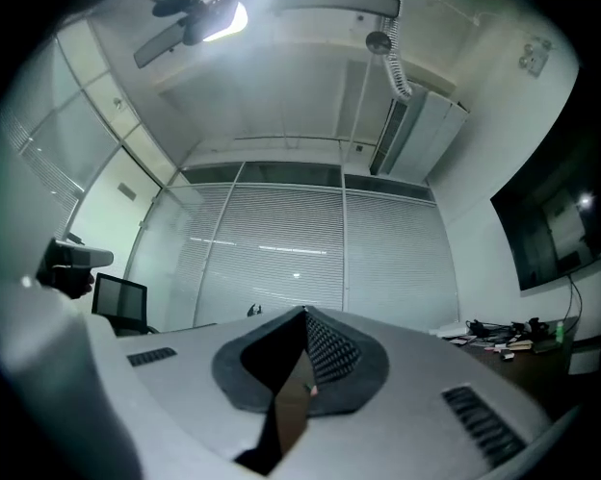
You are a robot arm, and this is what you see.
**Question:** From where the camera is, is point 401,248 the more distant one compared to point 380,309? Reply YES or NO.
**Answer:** YES

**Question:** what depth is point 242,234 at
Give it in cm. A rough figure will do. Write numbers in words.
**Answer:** one hundred thirty-five centimetres

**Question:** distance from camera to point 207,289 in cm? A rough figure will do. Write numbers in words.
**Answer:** one hundred sixteen centimetres

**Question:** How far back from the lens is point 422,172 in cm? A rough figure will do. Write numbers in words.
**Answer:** one hundred forty centimetres

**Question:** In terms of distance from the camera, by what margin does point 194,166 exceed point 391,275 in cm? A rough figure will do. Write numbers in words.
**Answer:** sixty-nine centimetres

